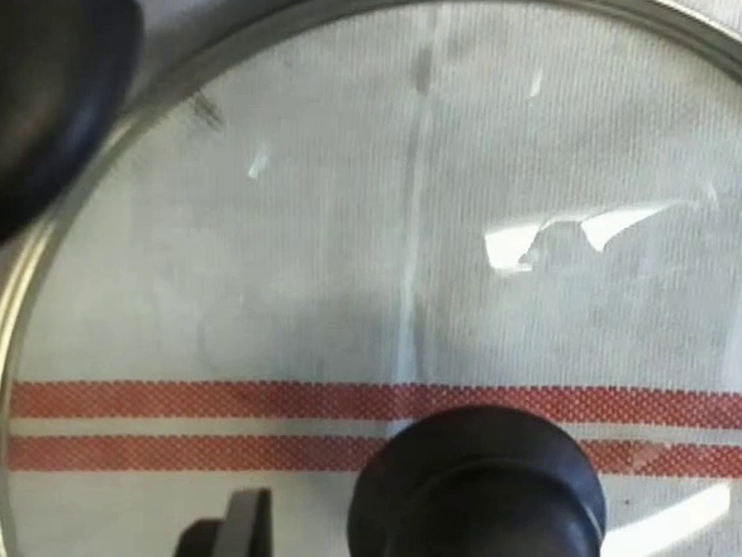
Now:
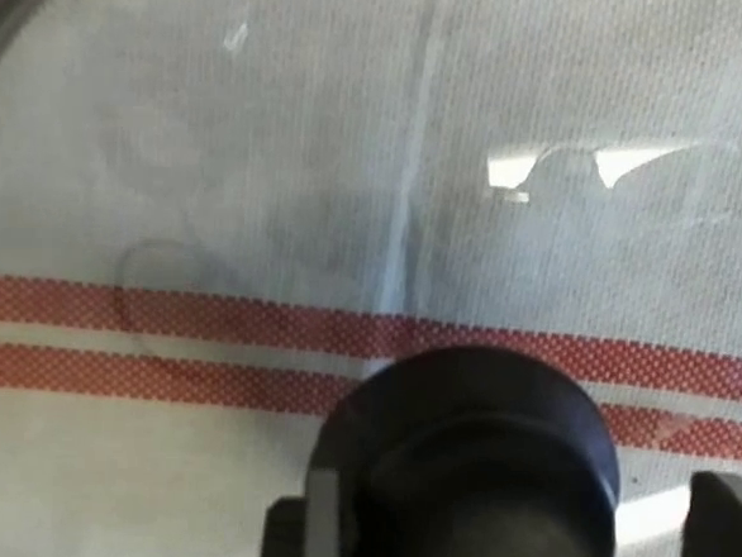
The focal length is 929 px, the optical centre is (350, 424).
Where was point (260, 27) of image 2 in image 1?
[280, 168]
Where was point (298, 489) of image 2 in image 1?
[342, 533]
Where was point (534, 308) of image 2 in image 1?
[524, 367]
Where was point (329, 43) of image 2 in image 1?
[336, 175]
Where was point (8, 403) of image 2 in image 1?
[99, 484]
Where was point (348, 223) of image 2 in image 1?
[364, 313]
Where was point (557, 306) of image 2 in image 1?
[543, 364]
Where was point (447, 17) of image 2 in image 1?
[428, 145]
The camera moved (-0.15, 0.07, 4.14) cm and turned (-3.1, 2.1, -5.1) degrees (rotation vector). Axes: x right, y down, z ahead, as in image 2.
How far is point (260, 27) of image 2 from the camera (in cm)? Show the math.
Match in image 1: (280, 168)
Lens distortion: small
With the camera's turn undone = (280, 168) rotated by (3.1, -2.1, 5.1) degrees = (270, 105)
Parallax in y = 105 - 27 = 78 px
Pixels from centre = 105 - 424 = -319 px
Depth = (focal length * move down - pixels from centre * move ahead) / parallax = (929 * 0.07 - (-319) * 4.14) / 78 = (65.03 - (-1320.66)) / 78 = 1385.69 / 78 = 17.8 cm
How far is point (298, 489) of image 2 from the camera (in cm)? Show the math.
Match in image 1: (342, 533)
Lens distortion: small
With the camera's turn undone = (342, 533) rotated by (3.1, -2.1, 5.1) degrees = (301, 480)
Parallax in y = 480 - 489 = -9 px, too small to triangulate
Depth ~ 20.8 cm
